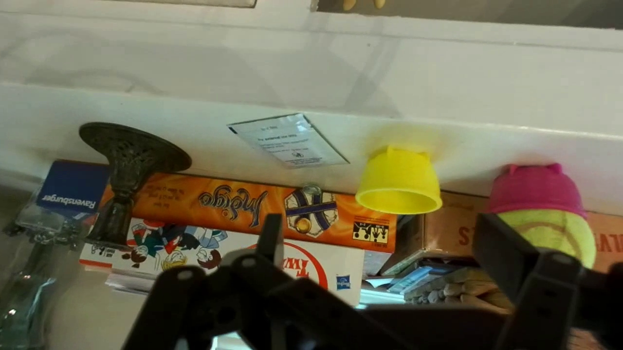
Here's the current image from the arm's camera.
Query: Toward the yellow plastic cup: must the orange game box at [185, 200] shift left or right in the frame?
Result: Right.
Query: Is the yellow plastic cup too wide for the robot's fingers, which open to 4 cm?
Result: Yes.
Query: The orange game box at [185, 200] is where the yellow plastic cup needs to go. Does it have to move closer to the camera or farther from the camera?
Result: Farther.
